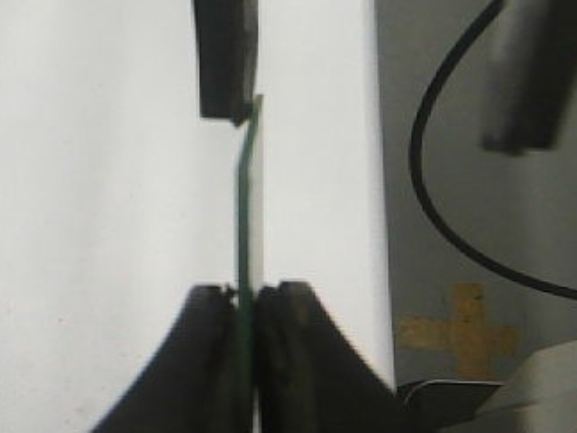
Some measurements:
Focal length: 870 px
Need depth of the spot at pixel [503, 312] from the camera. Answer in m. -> ~1.177 m
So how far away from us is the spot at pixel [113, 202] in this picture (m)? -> ~0.354 m
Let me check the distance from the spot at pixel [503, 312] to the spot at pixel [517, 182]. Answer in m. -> ~0.208 m
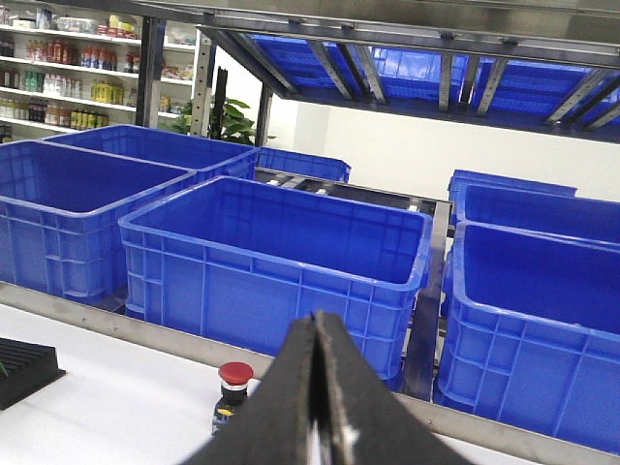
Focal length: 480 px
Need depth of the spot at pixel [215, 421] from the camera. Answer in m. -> ~0.534 m
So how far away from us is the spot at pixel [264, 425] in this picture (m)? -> ~0.071 m
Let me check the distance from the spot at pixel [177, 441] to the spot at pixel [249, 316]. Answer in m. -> ~0.185 m
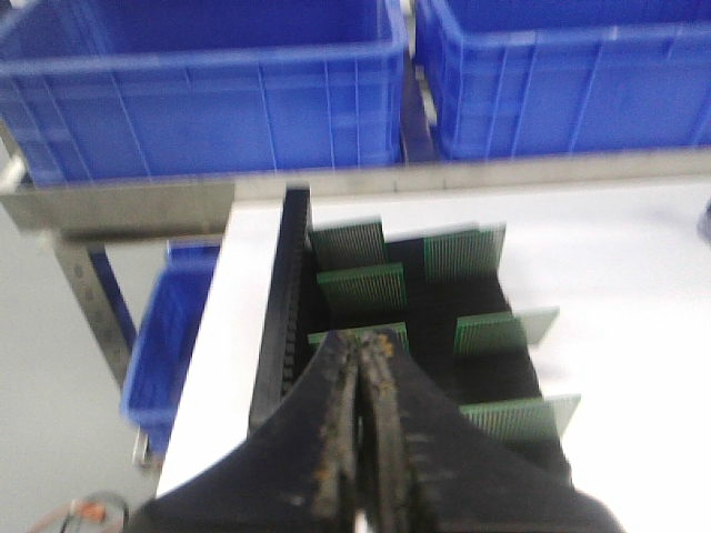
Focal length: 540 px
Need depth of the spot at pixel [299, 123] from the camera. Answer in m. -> ~0.574 m
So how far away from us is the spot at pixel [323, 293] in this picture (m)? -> ~0.402 m
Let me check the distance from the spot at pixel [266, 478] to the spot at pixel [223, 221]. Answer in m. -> ~0.606 m
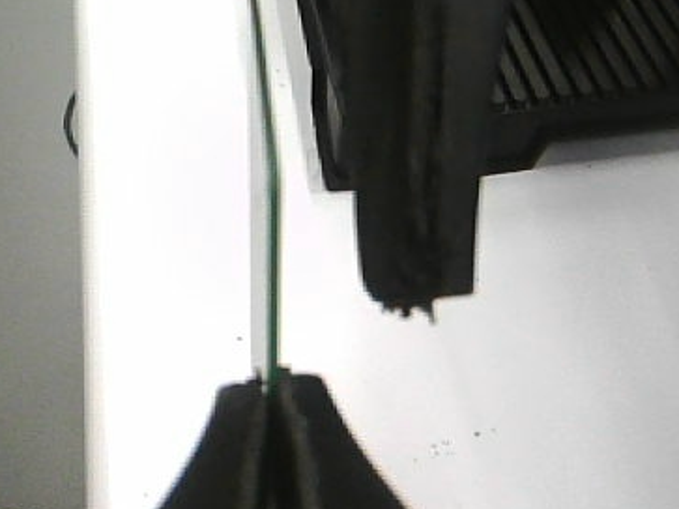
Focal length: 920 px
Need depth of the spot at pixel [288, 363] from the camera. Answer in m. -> ~0.360 m
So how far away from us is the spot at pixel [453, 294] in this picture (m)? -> ~0.117 m
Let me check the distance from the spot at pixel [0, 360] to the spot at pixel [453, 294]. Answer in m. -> ~1.148 m
